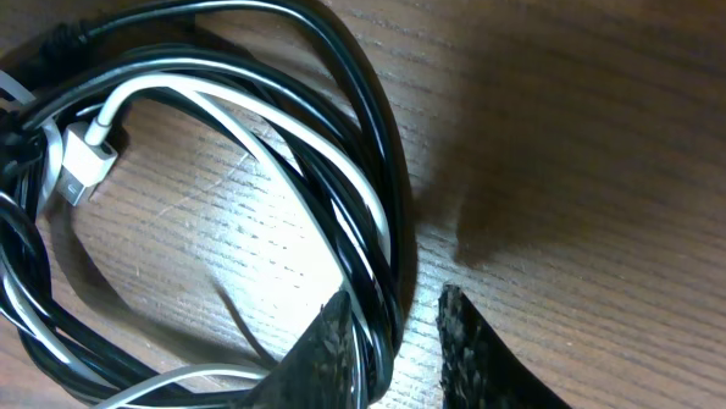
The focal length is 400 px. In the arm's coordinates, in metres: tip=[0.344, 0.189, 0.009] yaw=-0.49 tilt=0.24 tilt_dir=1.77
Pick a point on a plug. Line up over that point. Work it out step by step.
Plug: at (88, 159)
Going straight down, the gripper lands at: (393, 304)
Gap right in the picture ≈ -0.087 m
Gap up in the picture ≈ 0.036 m
Picture right, in the arm's axes = (cos(yaw), sin(yaw)) = (cos(-0.49), sin(-0.49)) = (0.882, -0.471)
Picture up, in the arm's axes = (-sin(yaw), cos(yaw)) = (0.471, 0.882)
Move = gap right × picture right + gap up × picture up = -0.087 × (0.882, -0.471) + 0.036 × (0.471, 0.882) = (-0.060, 0.073) m
Goal = tip + move = (0.344, 0.189) + (-0.060, 0.073) = (0.284, 0.262) m
Length of the move = √((-0.060)² + 0.073²) = 0.094 m
Lined up before moving (within 0.02 m)? 0.094 ≥ 0.02, so no
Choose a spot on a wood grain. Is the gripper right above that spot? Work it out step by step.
Wood grain: at (581, 81)
Going straight down, the gripper lands at: (393, 304)
Gap right in the picture ≈ 0.041 m
Gap up in the picture ≈ 0.058 m
Picture right, in the arm's axes = (cos(yaw), sin(yaw)) = (cos(-0.49), sin(-0.49)) = (0.882, -0.471)
Picture up, in the arm's axes = (-sin(yaw), cos(yaw)) = (0.471, 0.882)
Move = gap right × picture right + gap up × picture up = 0.041 × (0.882, -0.471) + 0.058 × (0.471, 0.882) = (0.063, 0.032) m
Goal = tip + move = (0.344, 0.189) + (0.063, 0.032) = (0.407, 0.221) m
Length of the move = √(0.063² + 0.032²) = 0.071 m
Lined up (within 0.02 m)? 0.071 ≥ 0.02, so no
